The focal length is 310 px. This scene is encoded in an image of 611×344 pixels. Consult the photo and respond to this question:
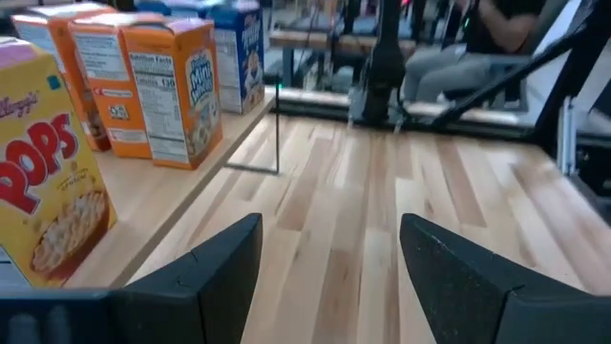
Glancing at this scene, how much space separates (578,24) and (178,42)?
2.278 feet

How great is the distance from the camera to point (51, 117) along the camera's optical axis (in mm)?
170

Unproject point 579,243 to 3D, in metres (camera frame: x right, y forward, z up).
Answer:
(0.388, 0.436, -0.098)

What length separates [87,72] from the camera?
0.830 feet

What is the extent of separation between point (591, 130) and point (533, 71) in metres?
0.266

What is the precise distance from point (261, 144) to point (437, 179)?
348 millimetres

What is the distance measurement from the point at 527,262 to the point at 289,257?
1.029 feet

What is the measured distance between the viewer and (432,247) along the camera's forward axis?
0.083 metres

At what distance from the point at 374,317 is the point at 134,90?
0.322m

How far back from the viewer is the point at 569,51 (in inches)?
22.96

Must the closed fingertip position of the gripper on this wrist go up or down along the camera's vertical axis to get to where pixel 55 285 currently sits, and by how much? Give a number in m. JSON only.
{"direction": "down", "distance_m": 0.045}

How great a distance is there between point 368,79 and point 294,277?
0.471 metres

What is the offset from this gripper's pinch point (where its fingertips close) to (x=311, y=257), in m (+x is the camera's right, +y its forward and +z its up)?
(-0.005, 0.289, -0.088)

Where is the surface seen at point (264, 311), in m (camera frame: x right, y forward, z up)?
(-0.046, 0.333, -0.148)

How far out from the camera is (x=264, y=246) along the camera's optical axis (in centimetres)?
41.2

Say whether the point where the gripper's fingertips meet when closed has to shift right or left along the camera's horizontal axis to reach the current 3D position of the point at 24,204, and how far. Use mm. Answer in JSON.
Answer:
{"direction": "left", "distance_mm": 153}

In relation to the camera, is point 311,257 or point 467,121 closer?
point 311,257

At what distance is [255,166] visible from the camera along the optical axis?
57.2 cm

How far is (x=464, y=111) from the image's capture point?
2.212 feet

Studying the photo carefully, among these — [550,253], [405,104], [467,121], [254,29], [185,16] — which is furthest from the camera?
[405,104]

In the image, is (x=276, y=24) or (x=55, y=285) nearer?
(x=55, y=285)

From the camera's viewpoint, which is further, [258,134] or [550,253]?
[258,134]

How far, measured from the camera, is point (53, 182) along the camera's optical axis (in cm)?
17.2

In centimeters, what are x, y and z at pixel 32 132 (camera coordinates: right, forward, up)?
(-14.3, 15.9, 2.2)

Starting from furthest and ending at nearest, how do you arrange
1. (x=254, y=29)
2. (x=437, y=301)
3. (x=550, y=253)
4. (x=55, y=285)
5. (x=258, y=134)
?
(x=258, y=134) → (x=550, y=253) → (x=254, y=29) → (x=55, y=285) → (x=437, y=301)

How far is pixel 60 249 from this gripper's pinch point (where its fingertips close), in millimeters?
171

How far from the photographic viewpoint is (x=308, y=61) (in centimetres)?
238.5
